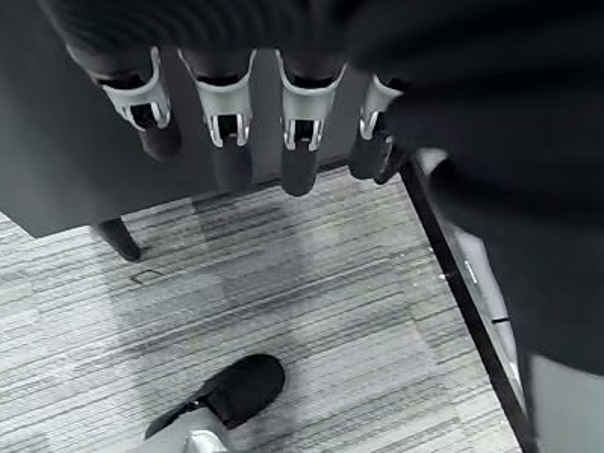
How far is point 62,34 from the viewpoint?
0.10 meters

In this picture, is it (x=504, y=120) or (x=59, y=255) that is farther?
(x=59, y=255)

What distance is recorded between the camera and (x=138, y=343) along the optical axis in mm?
657

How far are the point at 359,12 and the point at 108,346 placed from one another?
2.222 feet

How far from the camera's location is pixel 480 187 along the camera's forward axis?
0.07 metres

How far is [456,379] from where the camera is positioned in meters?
0.70

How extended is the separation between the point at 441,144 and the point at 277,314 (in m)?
0.64

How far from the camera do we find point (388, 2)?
0.208 feet

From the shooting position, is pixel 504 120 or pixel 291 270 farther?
pixel 291 270

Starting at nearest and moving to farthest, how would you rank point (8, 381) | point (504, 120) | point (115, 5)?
1. point (504, 120)
2. point (115, 5)
3. point (8, 381)

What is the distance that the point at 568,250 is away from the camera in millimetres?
66

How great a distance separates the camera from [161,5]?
0.08m

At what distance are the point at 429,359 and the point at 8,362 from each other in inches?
23.48

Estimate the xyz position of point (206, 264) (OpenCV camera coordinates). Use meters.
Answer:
(-0.144, 0.058, 0.706)

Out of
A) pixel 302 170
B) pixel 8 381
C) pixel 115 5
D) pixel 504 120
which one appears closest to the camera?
pixel 504 120

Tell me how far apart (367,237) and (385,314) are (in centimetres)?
12.3

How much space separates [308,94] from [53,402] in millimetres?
641

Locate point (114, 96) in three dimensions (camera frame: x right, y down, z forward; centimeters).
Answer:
(-5.7, -3.9, 14.4)

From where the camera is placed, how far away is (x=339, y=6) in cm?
6.9

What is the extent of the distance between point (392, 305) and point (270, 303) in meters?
0.19

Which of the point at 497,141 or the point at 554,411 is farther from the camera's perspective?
the point at 554,411

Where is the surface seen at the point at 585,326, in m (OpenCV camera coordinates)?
(0.042, 0.015, 0.072)

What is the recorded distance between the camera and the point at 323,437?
654mm
